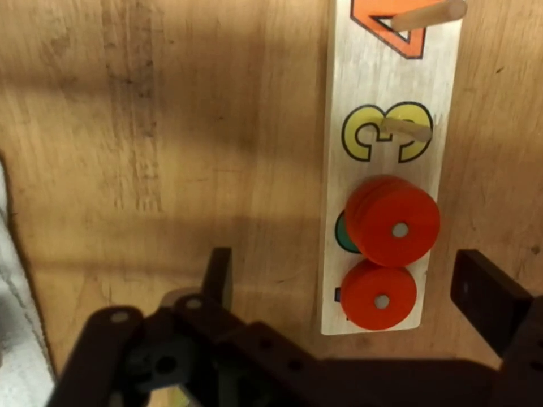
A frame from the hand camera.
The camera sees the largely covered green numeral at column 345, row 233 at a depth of 19.5 cm.
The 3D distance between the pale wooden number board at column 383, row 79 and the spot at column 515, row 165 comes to 8.8 cm.
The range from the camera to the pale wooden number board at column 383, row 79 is 17.6 cm.
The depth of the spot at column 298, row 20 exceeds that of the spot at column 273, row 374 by 9.4 cm.
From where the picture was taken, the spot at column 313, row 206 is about 20.2 cm away.
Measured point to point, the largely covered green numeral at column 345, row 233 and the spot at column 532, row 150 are 10.4 cm apart.
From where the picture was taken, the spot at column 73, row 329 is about 20.7 cm away.
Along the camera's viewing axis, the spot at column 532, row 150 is 20.8 cm out.
